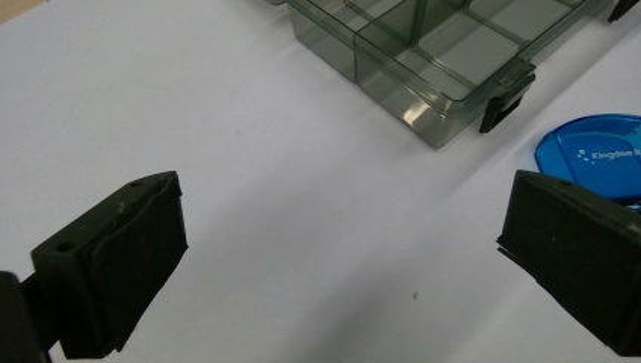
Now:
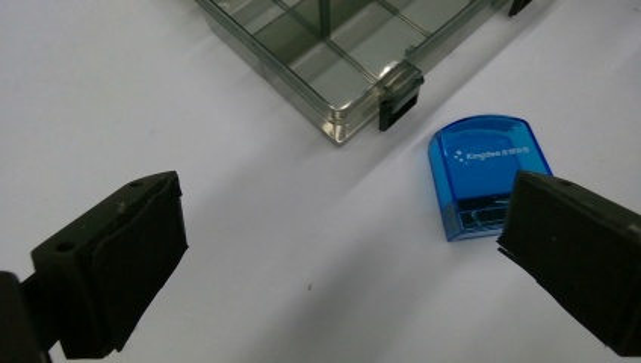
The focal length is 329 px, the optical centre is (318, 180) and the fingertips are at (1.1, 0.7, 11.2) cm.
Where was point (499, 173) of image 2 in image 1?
[633, 173]
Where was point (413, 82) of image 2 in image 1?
[526, 78]
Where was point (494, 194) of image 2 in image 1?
[632, 195]
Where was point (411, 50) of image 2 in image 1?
[522, 48]
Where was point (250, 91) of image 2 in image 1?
[337, 95]
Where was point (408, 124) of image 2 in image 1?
[509, 128]
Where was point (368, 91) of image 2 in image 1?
[480, 85]
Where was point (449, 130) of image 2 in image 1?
[566, 130]
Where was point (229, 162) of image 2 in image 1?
[316, 163]
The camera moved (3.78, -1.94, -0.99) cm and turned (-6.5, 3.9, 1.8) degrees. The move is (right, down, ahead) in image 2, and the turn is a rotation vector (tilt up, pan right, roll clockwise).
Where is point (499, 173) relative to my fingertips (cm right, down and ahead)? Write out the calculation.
In image 1: (633, 173)
Lens distortion: small
Without the rotation = (633, 173) rotated by (6.5, -3.9, -1.8) degrees = (595, 128)
Shift in x = 595 − 499 = 96 px
Pixels from centre = 595 − 318 = 277 px
Depth = (focal length × move right − pixels from centre × move ahead) ÷ shift = (329 × 3.78 − 277 × (-0.99)) ÷ 96 = (1243.62 − (-274.23)) ÷ 96 = 1517.85 ÷ 96 = 15.8 cm
Right of the camera = (x − centre x) × depth ÷ focal length = (499 − 318) × 15.8 ÷ 329 = 8.7 cm
Down from the camera = (y − centre y) × depth ÷ focal length = (173 − 180) × 15.8 ÷ 329 = -0.3 cm
From the fingertips = (right, down, depth) − fingertips = (8.7, -0.3, 15.8) − (1.1, 0.7, 11.2) = (7.6, -1.0, 4.6) cm
If I closed now, would that point be between the fingertips? no
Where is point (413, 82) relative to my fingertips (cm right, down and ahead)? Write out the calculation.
In image 1: (526, 78)
Lens distortion: small
Without the rotation = (526, 78) rotated by (6.5, -3.9, -1.8) degrees = (500, 34)
Shift in x = 500 − 413 = 87 px
Pixels from centre = 500 − 318 = 182 px
Depth = (focal length × move right − pixels from centre × move ahead) ÷ shift = (329 × 3.78 − 182 × (-0.99)) ÷ 87 = (1243.62 − (-180.18)) ÷ 87 = 1423.8 ÷ 87 = 16.4 cm
Right of the camera = (x − centre x) × depth ÷ focal length = (413 − 318) × 16.4 ÷ 329 = 4.7 cm
Down from the camera = (y − centre y) × depth ÷ focal length = (82 − 180) × 16.4 ÷ 329 = -4.9 cm
From the fingertips = (right, down, depth) − fingertips = (4.7, -4.9, 16.4) − (1.1, 0.7, 11.2) = (3.6, -5.6, 5.2) cm
If I closed now, would that point be between the fingertips? no
